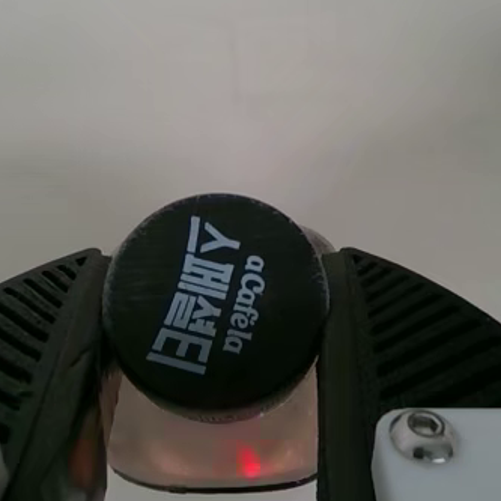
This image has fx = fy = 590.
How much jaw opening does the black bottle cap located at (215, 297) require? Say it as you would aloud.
thirty-nine millimetres

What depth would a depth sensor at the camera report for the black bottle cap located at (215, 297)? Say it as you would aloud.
one hundred one millimetres

